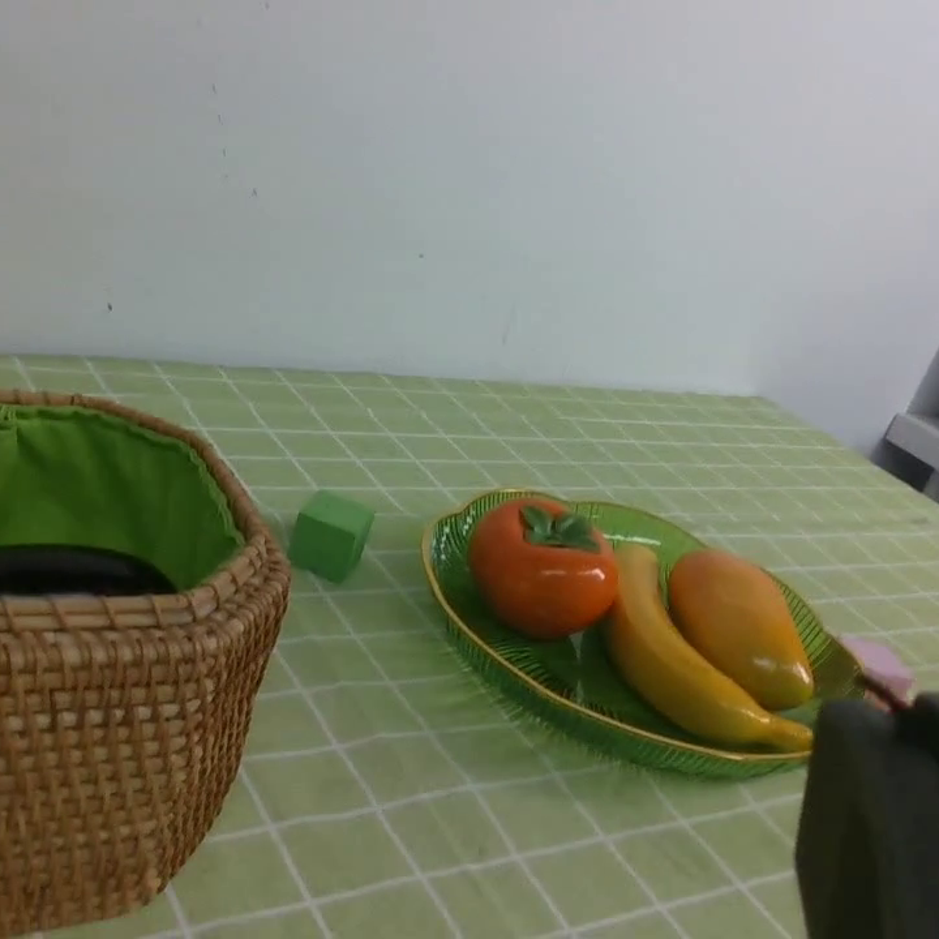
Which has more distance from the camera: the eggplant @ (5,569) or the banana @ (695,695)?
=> The banana is more distant.
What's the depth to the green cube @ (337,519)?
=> Roughly 59.9 cm.
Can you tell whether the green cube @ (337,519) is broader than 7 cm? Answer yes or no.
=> No
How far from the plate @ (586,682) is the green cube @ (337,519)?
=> Straight line: 14.9 cm.
